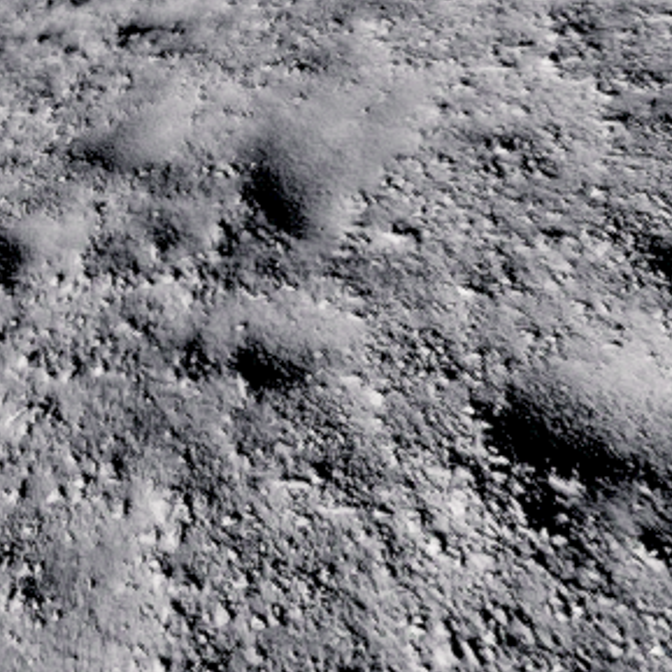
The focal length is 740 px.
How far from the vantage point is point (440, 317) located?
146 inches

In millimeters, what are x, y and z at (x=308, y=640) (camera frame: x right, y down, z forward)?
(-129, 1099, 2882)

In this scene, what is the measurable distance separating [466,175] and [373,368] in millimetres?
1405

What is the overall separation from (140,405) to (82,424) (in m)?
0.32

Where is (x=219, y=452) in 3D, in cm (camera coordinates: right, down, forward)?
(-56, 53, 348)

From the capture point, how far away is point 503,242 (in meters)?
3.93

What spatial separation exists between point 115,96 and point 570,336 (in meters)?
4.38

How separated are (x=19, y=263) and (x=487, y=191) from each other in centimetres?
302

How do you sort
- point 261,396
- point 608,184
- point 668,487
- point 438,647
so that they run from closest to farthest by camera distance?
1. point 438,647
2. point 668,487
3. point 261,396
4. point 608,184

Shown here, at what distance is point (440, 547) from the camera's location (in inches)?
118

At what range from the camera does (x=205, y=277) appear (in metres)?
4.28

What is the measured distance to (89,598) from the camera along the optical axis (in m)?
3.13

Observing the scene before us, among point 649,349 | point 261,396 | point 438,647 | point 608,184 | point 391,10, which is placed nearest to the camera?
point 438,647

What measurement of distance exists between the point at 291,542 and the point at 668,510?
1.37 m

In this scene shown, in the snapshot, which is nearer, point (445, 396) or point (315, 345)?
point (445, 396)

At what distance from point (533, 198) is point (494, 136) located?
620 millimetres

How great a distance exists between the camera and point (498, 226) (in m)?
4.01

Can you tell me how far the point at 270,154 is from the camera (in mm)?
4924

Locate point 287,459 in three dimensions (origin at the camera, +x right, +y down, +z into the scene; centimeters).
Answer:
(-24, 53, 339)

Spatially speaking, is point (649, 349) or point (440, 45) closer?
point (649, 349)

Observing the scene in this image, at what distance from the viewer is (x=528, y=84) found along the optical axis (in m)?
4.73

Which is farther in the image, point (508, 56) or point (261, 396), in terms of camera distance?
point (508, 56)

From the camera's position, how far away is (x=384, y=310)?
3.82 m
